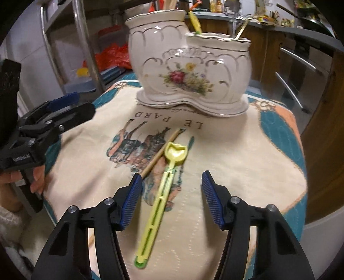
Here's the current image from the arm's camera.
[request] Checking: how far is the cloth-covered table at (247, 155) from the white ceramic two-pot utensil holder at (189, 71)?
[reply] ~121 millimeters.
[request] Between the spot at (184, 254) and the yellow plastic fork at (163, 189), which is at greater depth?
[reply] The yellow plastic fork at (163, 189).
[request] Need depth of the spot at (172, 207) from the camera.
[reply] ~113 millimeters.
